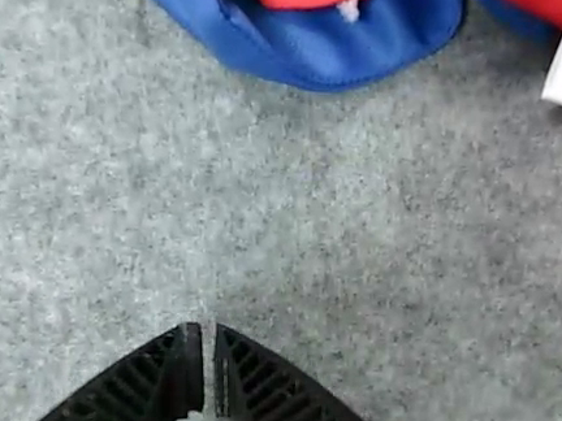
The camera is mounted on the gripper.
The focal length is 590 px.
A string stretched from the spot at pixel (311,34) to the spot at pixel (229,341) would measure 7.0 cm.
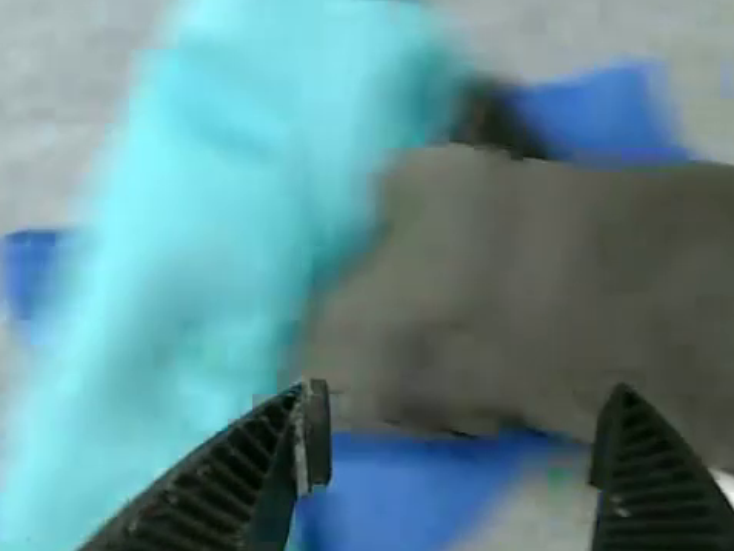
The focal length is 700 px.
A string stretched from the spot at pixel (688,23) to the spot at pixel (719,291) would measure 10.3 cm.
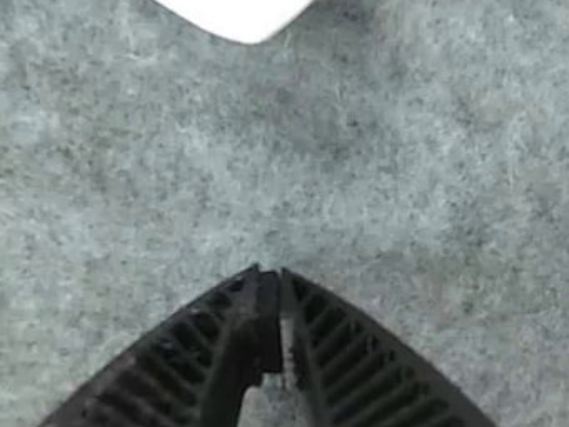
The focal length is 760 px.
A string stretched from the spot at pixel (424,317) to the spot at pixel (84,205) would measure 6.5 cm.
